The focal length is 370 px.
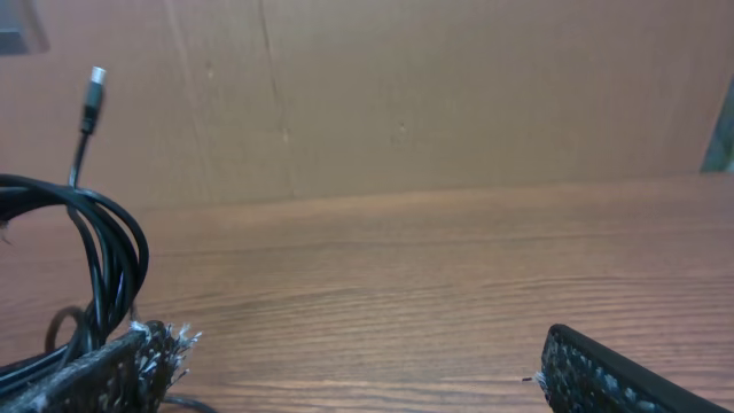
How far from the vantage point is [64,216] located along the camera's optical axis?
2.248 feet

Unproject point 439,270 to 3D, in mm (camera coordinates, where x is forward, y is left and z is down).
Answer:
(426, -87, 75)

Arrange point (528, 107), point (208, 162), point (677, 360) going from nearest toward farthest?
point (677, 360) < point (528, 107) < point (208, 162)

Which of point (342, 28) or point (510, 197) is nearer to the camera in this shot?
point (342, 28)

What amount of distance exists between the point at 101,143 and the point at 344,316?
55.3cm

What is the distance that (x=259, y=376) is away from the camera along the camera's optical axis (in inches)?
12.41

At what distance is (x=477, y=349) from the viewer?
1.045 ft

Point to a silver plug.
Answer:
(95,85)

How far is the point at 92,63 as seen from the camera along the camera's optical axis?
0.583 meters

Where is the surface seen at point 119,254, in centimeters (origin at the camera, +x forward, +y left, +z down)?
(18.9, 12.5, 2.5)

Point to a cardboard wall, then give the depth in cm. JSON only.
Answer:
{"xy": [459, 92], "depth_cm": 56.9}

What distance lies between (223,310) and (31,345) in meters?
0.192

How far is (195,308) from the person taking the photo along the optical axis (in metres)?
0.407

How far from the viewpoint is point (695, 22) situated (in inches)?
20.13

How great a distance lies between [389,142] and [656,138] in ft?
1.379

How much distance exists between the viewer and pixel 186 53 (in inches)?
22.41

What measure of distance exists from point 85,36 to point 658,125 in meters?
0.897

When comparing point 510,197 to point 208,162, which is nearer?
point 510,197

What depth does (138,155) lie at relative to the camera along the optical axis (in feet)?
2.109
